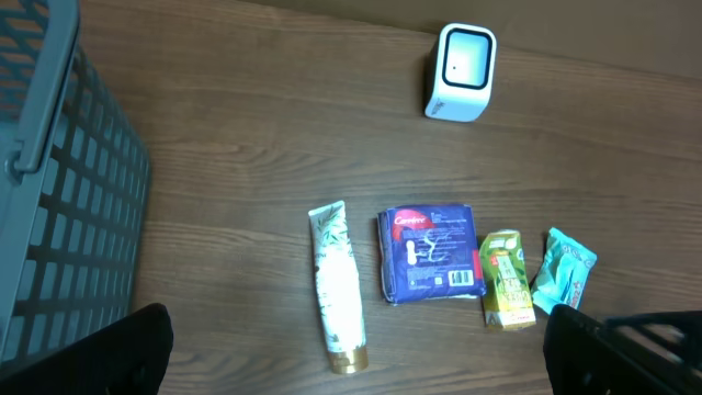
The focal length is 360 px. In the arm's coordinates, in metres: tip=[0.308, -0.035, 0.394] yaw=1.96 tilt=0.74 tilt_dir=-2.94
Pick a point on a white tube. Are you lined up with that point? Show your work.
White tube: at (335, 262)
Spot straight below the gripper: (300, 302)
Error right in the image ≈ 0.039 m
Error up in the image ≈ 0.049 m
Image right, in the arm's axes = (cos(yaw), sin(yaw)) = (cos(1.96), sin(1.96)) = (-0.379, 0.925)
Image up, in the arm's axes = (-sin(yaw), cos(yaw)) = (-0.925, -0.379)
Move = error right * image right + error up * image up = 0.039 * (-0.379, 0.925) + 0.049 * (-0.925, -0.379) = (-0.060, 0.018) m
New position = tip + move = (0.308, -0.035) + (-0.060, 0.018) = (0.248, -0.017) m
Length of the move = sqrt((-0.060)^2 + 0.018^2) = 0.063 m
Lined up (within 0.02 m)? 0.063 >= 0.02, so no
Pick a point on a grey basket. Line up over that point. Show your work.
Grey basket: at (77, 169)
Spot straight below the gripper: (300, 302)
Error right in the image ≈ -0.187 m
Error up in the image ≈ 0.100 m
Image right, in the arm's axes = (cos(yaw), sin(yaw)) = (cos(1.96), sin(1.96)) = (-0.379, 0.925)
Image up, in the arm's axes = (-sin(yaw), cos(yaw)) = (-0.925, -0.379)
Move = error right * image right + error up * image up = -0.187 * (-0.379, 0.925) + 0.100 * (-0.925, -0.379) = (-0.022, -0.211) m
New position = tip + move = (0.308, -0.035) + (-0.022, -0.211) = (0.286, -0.246) m
Length of the move = sqrt((-0.022)^2 + (-0.211)^2) = 0.212 m
Lined up before moving (within 0.02 m)? 0.212 >= 0.02, so no
